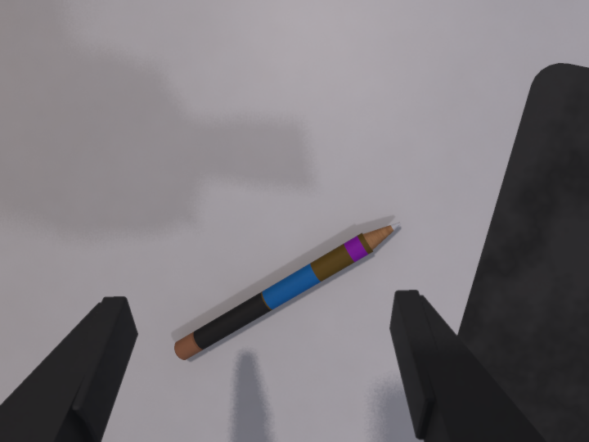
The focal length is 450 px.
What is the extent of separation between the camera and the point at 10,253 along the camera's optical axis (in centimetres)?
23.0

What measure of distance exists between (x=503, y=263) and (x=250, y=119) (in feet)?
0.417

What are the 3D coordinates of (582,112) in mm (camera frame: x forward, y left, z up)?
(185, -117, 44)

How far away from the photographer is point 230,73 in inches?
8.21

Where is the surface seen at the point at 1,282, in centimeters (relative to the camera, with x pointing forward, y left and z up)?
(23.2, 14.9, -3.1)

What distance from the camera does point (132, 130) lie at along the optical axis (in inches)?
8.55

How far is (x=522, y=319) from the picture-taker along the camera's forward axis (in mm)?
192

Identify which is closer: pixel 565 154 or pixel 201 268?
pixel 565 154

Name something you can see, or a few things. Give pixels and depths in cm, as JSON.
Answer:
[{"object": "pen", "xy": [281, 291], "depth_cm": 19.9}]

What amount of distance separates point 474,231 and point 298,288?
0.080 meters

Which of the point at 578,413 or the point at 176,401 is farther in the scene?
the point at 176,401

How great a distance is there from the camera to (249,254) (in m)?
0.210

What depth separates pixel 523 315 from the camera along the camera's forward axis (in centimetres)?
19.2

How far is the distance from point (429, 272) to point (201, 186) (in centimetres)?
11.0

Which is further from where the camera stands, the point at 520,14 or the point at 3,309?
the point at 3,309

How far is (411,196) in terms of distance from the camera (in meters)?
0.198

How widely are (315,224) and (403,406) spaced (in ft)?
0.294

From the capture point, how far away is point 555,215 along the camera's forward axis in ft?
0.618
